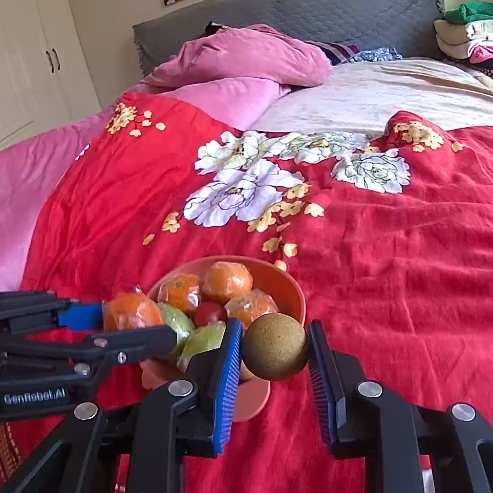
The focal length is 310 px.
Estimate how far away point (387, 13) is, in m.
1.395
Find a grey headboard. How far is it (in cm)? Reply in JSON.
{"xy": [369, 10], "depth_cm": 141.5}
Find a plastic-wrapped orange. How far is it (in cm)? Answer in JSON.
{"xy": [133, 311], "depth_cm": 16.6}
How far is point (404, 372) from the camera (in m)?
0.175
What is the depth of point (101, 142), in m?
0.432
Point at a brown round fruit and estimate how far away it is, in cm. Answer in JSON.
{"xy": [273, 343], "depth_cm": 10.7}
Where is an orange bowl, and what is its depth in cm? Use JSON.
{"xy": [267, 278], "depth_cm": 26.3}
